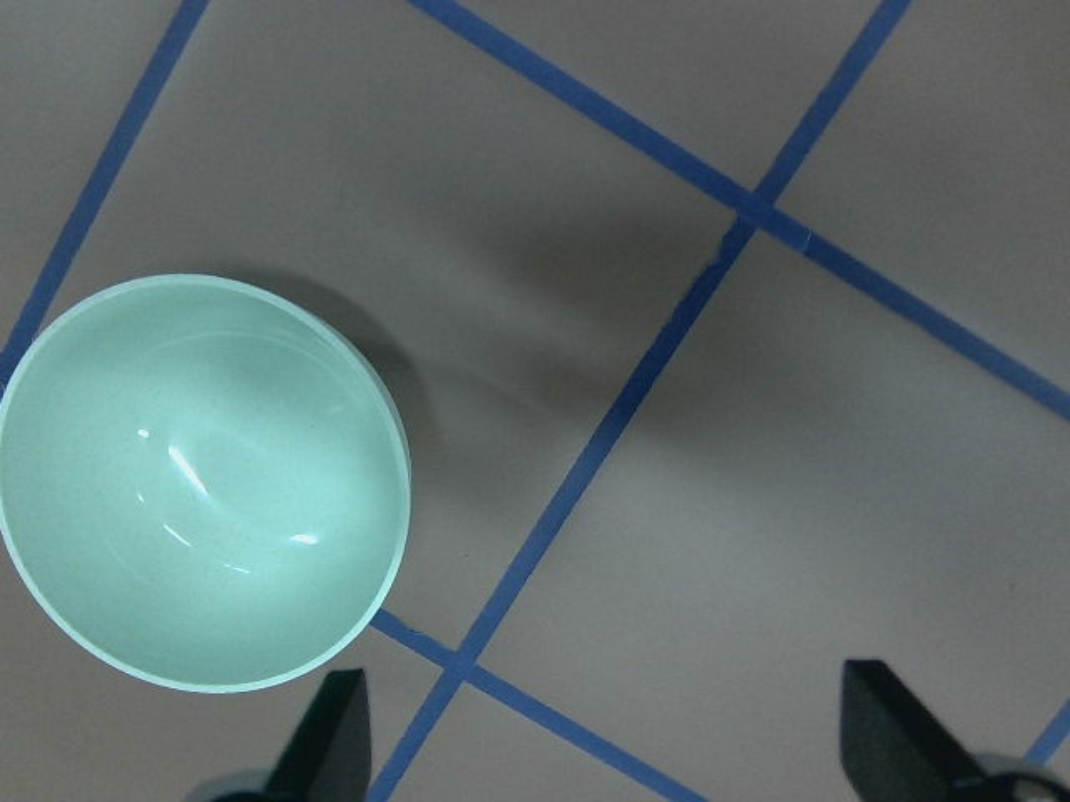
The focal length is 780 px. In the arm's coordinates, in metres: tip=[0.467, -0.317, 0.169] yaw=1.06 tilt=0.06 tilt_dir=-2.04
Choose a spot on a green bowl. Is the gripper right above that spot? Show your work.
Green bowl: at (206, 451)
Going straight down, the gripper lands at: (594, 494)
Error right in the image ≈ -0.161 m
Error up in the image ≈ 0.021 m
Image right, in the arm's axes = (cos(yaw), sin(yaw)) = (cos(1.06), sin(1.06)) = (0.489, 0.872)
Image up, in the arm's axes = (-sin(yaw), cos(yaw)) = (-0.872, 0.489)
Move = error right · image right + error up · image up = -0.161 · (0.489, 0.872) + 0.021 · (-0.872, 0.489) = (-0.097, -0.130) m
Goal = tip + move = (0.467, -0.317) + (-0.097, -0.130) = (0.370, -0.447) m
Length of the move = √((-0.097)² + (-0.130)²) = 0.162 m
Lined up (within 0.02 m)? 0.162 ≥ 0.02, so no
